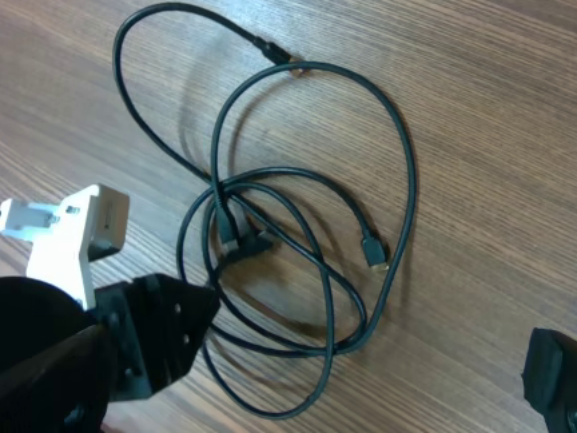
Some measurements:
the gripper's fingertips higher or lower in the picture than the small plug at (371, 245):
lower
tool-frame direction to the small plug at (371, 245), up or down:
down
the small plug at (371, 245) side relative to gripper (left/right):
right
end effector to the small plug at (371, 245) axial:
206 mm
